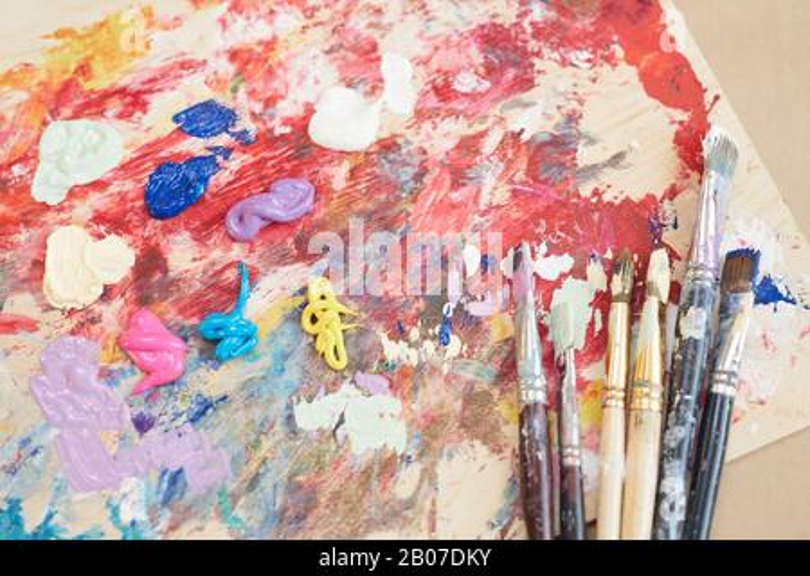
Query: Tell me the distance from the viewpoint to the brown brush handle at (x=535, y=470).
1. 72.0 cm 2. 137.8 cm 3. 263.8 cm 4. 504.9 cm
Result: 1
